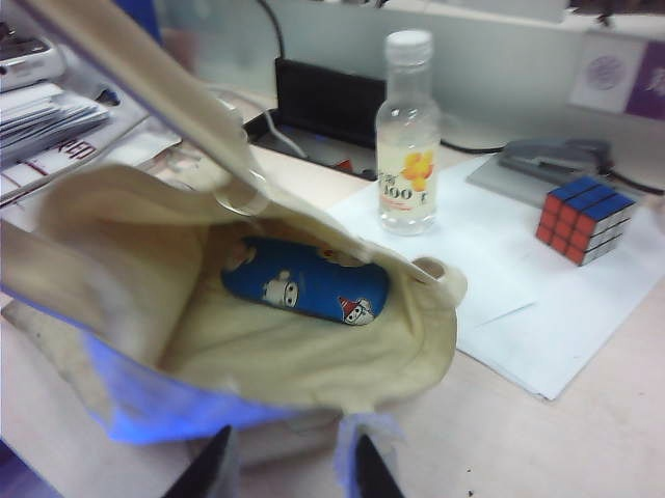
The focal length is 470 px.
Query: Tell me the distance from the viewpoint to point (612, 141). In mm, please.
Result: 559 millimeters
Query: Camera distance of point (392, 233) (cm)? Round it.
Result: 53 centimeters
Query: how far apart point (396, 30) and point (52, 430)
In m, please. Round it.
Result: 0.59 meters
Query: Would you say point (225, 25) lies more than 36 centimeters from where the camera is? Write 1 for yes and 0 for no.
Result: 1
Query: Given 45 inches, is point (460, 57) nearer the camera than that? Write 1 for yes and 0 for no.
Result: 1
